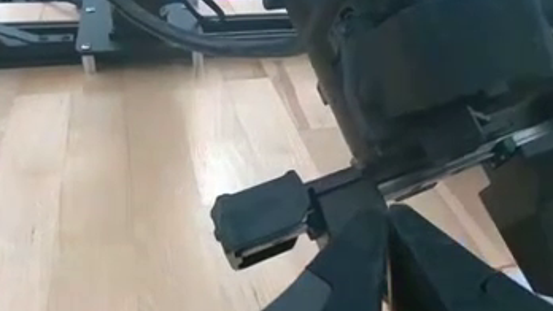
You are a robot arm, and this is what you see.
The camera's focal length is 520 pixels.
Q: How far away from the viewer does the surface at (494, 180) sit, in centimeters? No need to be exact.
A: About 22cm.
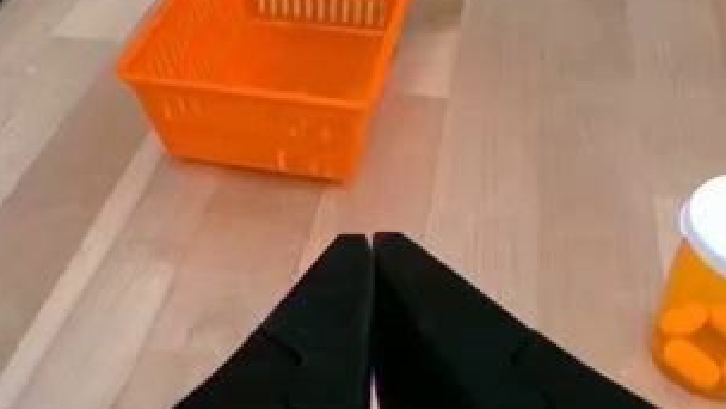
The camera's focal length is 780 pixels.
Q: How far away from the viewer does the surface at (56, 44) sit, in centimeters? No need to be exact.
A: About 42cm.
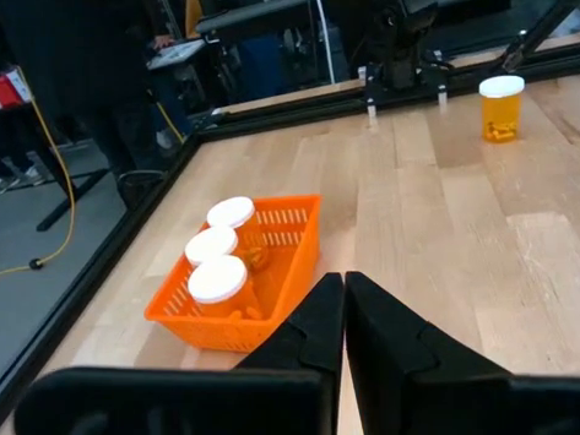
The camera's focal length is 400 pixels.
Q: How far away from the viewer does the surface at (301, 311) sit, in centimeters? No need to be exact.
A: About 8cm.
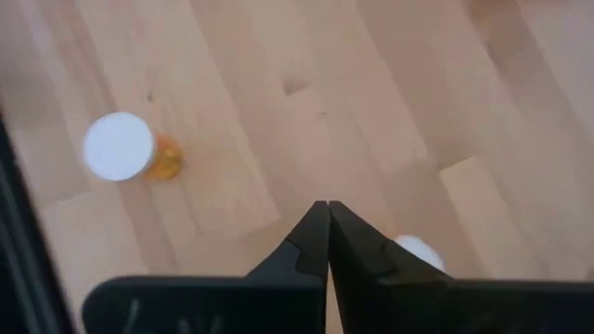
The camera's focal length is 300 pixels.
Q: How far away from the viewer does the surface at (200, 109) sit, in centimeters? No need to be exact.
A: About 27cm.
